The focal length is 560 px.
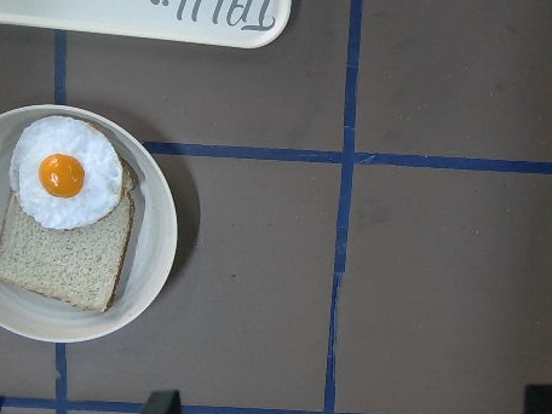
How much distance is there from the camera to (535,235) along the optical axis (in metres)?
0.48

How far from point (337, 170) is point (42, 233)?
25.3 centimetres

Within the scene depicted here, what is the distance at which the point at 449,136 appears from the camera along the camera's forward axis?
18.63 inches

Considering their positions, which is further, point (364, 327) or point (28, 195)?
point (364, 327)

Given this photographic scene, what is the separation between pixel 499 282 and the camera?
1.613 ft

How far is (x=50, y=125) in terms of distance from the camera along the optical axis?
1.522ft

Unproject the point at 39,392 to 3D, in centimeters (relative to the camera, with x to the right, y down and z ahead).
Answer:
(-21.6, 17.0, 52.9)

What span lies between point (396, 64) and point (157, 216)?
0.782 ft

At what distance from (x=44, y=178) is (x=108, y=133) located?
0.202 feet

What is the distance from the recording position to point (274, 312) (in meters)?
0.51

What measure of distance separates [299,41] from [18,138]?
0.25m

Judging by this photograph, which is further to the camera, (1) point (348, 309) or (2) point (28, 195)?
(1) point (348, 309)

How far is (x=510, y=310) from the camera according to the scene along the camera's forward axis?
49.5 centimetres

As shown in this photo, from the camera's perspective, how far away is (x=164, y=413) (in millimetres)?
134

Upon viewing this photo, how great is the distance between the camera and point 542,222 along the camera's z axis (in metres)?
0.48

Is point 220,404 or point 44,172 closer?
point 44,172

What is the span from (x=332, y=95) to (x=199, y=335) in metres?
0.24

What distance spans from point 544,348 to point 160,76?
0.41m

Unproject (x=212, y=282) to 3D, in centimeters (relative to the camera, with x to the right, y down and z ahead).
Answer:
(-5.6, 6.7, 50.5)

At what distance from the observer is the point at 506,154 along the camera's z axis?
18.63 inches

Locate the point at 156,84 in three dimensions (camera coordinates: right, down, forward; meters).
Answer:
(-0.100, -0.104, 0.479)
